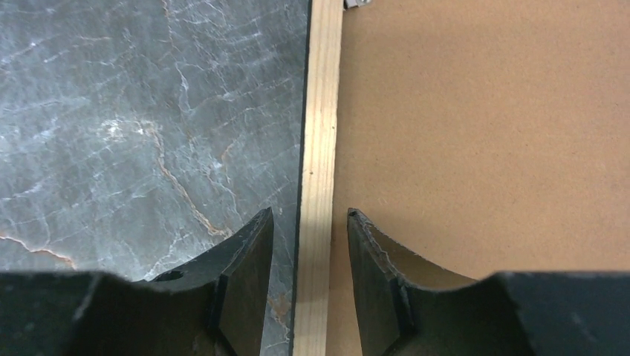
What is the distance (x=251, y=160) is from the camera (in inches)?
6.39

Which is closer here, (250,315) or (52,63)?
(250,315)

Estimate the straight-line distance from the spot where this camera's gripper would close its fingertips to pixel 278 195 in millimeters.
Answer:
23

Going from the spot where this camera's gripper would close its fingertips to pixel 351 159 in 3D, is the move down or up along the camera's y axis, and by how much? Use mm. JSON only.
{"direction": "up", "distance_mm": 26}

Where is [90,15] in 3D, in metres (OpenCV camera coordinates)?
(-0.109, -0.080, 0.155)

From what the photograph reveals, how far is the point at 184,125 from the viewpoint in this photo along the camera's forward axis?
0.521ft

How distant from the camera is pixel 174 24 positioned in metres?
0.160

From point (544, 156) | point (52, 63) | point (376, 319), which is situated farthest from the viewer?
point (544, 156)

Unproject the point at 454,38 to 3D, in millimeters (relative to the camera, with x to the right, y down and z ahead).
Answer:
(74, -74, 168)

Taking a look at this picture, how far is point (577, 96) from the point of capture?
0.573 ft

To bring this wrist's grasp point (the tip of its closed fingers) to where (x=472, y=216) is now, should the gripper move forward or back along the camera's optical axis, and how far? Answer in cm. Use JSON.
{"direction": "forward", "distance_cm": 1.9}

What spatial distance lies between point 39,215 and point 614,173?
296 mm

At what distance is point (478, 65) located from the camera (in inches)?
6.67

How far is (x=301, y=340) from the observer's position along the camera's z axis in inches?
5.95

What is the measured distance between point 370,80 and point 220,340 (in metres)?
0.138

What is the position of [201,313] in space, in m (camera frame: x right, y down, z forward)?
(-0.018, 0.022, 0.053)

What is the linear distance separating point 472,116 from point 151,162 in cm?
16.5

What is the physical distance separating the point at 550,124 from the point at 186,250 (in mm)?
202

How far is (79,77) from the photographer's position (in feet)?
0.503

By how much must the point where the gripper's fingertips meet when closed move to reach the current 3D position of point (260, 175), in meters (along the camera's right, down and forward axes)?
(-0.025, -0.019, 0.013)

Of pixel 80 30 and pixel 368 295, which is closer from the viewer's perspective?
pixel 368 295

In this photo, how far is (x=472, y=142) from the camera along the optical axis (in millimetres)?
169

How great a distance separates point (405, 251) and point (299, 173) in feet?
0.273

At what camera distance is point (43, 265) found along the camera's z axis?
14.8 centimetres

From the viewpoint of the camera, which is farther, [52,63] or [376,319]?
[52,63]

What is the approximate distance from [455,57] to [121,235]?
0.626 ft

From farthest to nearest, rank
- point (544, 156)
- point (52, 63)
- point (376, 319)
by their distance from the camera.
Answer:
point (544, 156), point (52, 63), point (376, 319)
